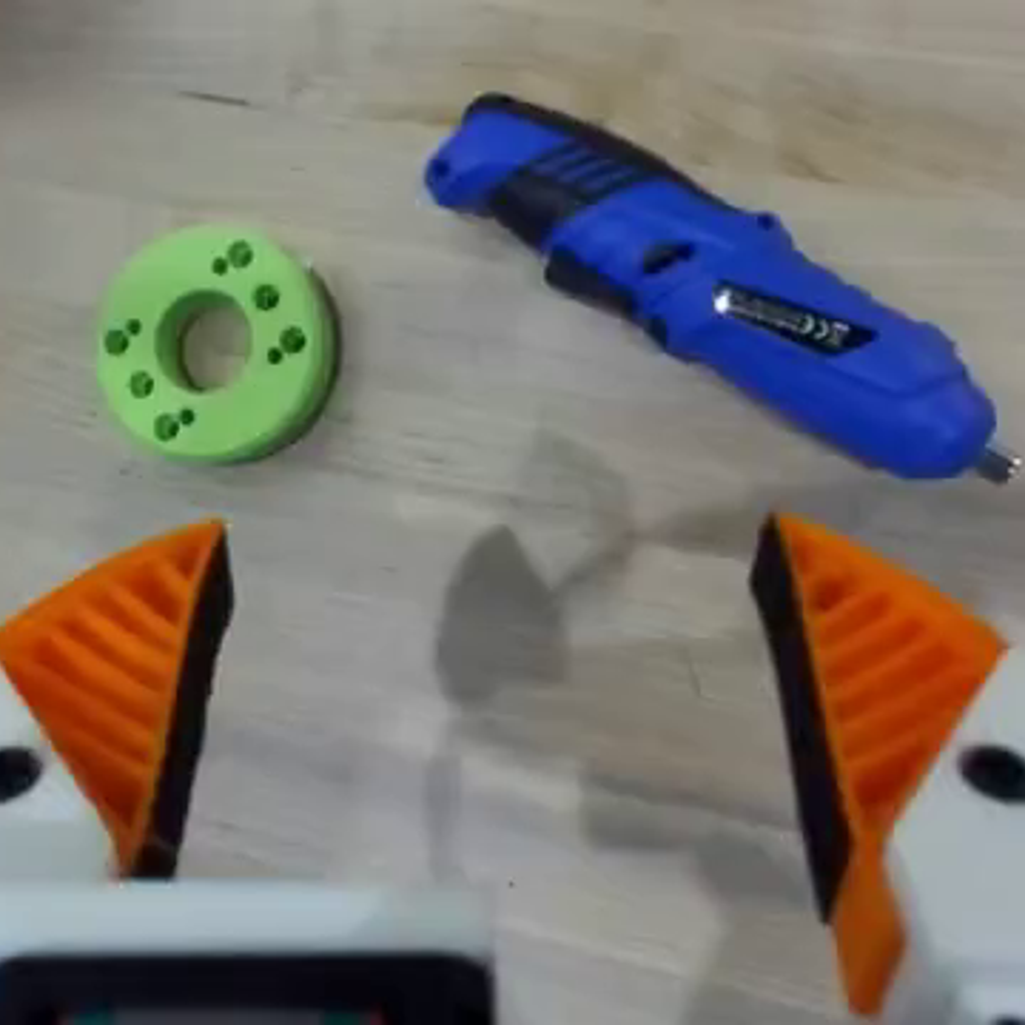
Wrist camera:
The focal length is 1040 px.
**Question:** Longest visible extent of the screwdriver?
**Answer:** Approximately 20.3 cm.

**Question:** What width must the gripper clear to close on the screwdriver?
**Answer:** It's about 5.5 cm across.

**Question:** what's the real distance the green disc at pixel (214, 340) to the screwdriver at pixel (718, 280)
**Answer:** Roughly 19.1 cm in a straight line.

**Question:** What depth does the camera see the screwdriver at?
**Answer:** The camera is 33.2 cm from the screwdriver.

